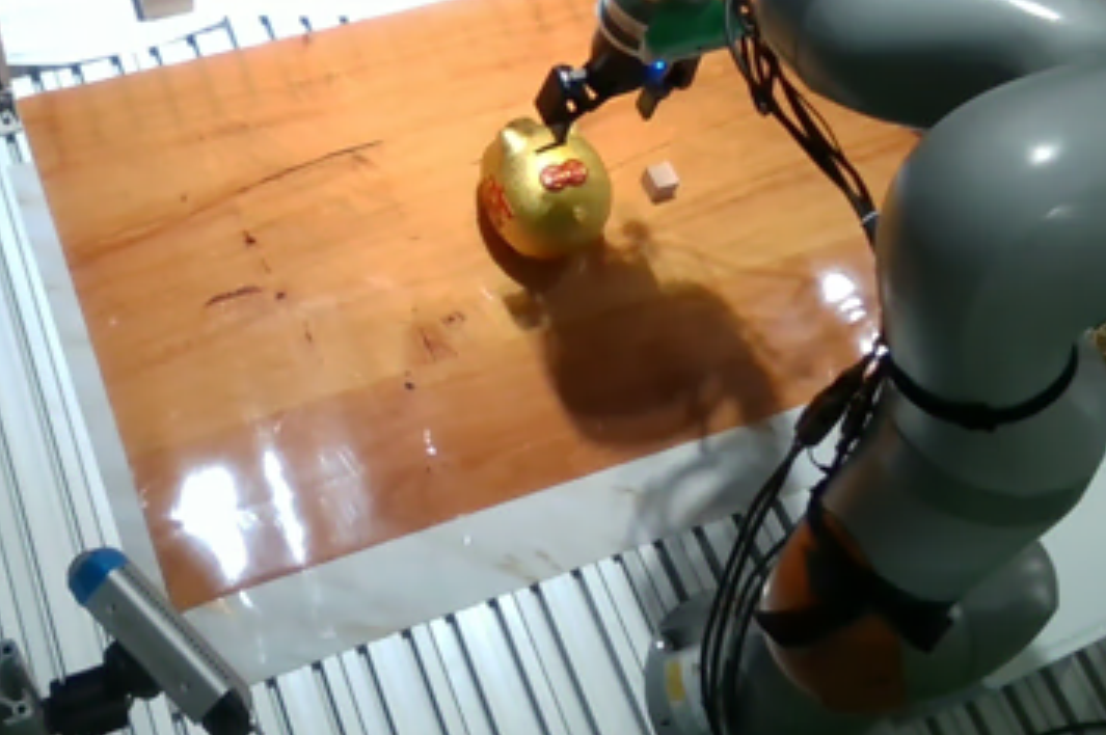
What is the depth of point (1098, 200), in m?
0.690
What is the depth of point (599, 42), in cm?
121.7
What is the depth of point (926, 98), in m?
0.838
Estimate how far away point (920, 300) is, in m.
0.743
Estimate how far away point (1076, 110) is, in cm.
71.4
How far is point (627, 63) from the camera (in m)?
1.200
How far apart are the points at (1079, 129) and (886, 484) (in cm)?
27.9
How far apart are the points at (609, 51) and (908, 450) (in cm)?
47.2
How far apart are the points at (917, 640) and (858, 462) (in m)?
0.121
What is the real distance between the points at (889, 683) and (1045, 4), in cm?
44.9
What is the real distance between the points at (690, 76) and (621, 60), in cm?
11.7
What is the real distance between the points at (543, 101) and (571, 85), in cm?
5.2
